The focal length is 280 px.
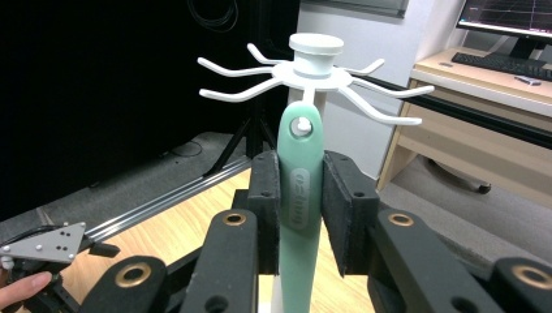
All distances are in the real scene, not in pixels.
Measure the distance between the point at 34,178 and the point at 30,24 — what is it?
2.055ft

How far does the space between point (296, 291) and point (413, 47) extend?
4.393ft

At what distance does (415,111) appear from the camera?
134.8 centimetres

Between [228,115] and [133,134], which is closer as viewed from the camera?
[133,134]

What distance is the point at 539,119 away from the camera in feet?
3.391

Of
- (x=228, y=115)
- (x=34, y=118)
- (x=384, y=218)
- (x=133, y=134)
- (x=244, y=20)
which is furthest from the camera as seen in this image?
(x=228, y=115)

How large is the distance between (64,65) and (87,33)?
0.518 feet

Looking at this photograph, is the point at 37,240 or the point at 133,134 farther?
the point at 133,134

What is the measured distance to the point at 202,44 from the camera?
5.011 feet

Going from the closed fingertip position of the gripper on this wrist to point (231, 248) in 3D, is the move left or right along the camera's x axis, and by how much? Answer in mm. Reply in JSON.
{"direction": "left", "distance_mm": 18}

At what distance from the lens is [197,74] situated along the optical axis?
1593 millimetres

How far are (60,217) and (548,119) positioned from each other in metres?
2.055

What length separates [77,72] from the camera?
1.145 m

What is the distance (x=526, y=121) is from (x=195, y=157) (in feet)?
5.410

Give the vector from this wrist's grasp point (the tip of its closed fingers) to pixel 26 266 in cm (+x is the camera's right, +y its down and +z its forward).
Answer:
(-30.0, 12.2, 21.6)

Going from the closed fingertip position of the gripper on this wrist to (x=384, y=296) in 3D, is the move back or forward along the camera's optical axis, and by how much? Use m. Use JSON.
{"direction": "back", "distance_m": 0.047}

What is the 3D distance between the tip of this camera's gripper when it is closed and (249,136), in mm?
1636

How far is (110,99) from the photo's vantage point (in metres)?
1.292

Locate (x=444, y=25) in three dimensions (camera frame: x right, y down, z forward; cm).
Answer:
(79.6, -61.5, 132.2)

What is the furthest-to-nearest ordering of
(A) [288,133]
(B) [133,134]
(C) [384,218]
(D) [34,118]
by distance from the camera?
(B) [133,134]
(D) [34,118]
(A) [288,133]
(C) [384,218]

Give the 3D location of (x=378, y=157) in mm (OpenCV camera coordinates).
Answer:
(564, 5, 1554)

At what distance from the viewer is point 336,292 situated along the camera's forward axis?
1.594ft

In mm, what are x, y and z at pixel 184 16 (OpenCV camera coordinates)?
(-447, -684, 1377)

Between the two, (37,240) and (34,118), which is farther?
(34,118)

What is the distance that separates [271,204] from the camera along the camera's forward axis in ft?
0.248

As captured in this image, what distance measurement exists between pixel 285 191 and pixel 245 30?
1757 millimetres

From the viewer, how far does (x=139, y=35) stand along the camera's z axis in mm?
1264
